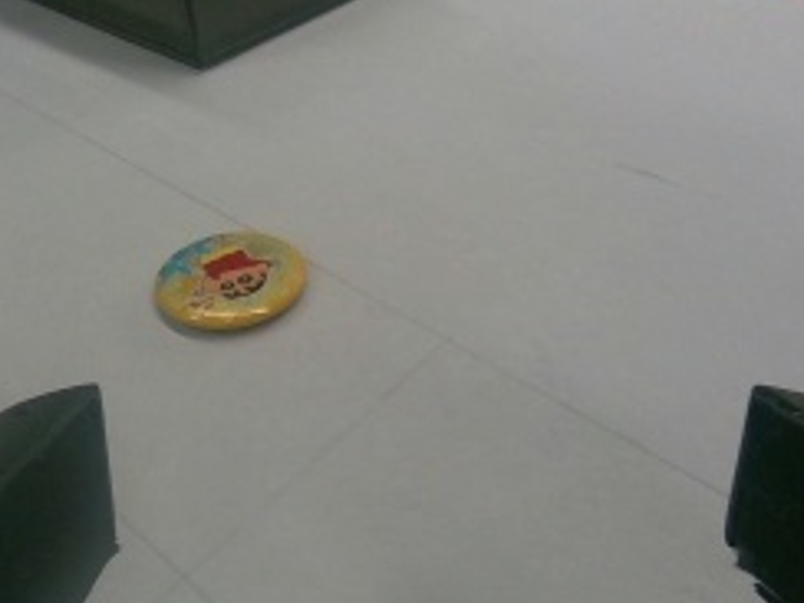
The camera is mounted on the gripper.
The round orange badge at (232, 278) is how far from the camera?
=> 20.5 cm
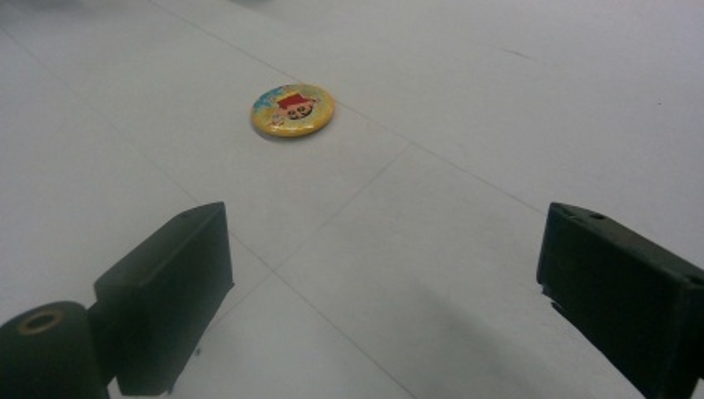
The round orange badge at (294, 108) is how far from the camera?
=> 18.8 cm
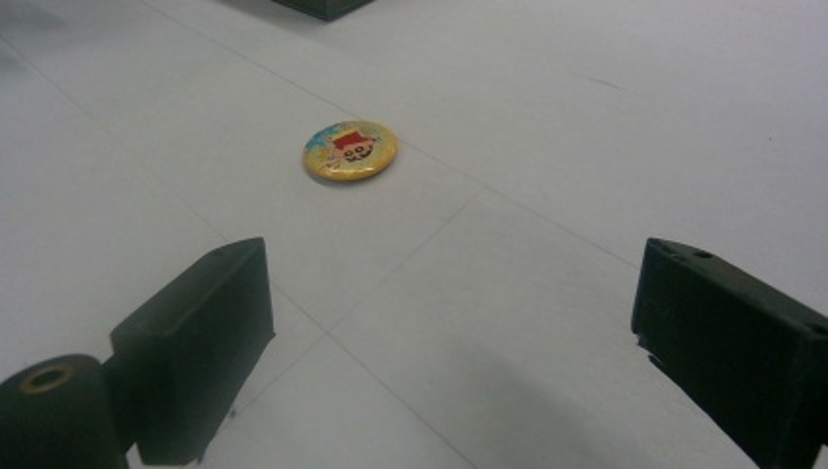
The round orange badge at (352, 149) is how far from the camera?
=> 19.6 cm
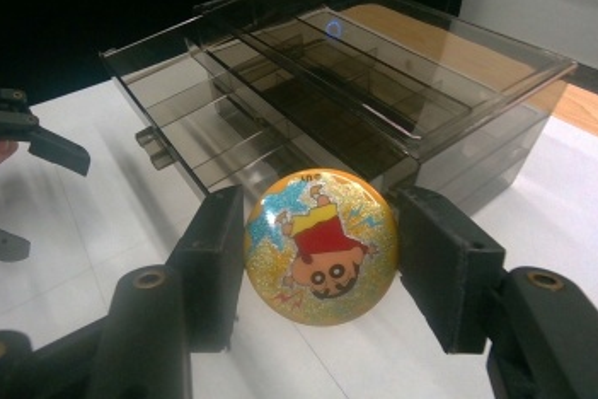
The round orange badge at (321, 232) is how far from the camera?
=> 8.4 cm
